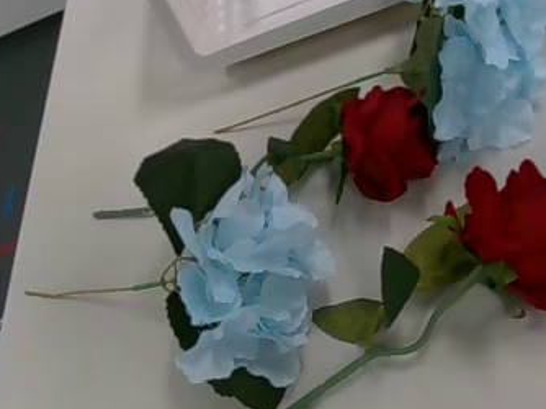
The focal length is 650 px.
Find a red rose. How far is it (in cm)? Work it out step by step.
Pixel: (384, 143)
Edge pixels: (375, 89), (399, 194)
Span in the image = sqrt((399 - 375)^2 + (194 - 89)^2) = 108 px
Physical span: about 7.7 cm
Depth = focal length * physical span / span in the image = 650 * 7.7 / 108 = 46.3 cm
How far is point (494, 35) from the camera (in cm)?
39.1
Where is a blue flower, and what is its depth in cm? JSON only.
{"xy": [254, 274], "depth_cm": 40.7}
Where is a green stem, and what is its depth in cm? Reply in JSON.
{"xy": [474, 277], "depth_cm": 38.5}
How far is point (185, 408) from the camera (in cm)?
43.8
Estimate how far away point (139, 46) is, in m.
0.740
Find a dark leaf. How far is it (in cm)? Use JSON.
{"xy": [196, 179], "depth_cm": 45.9}
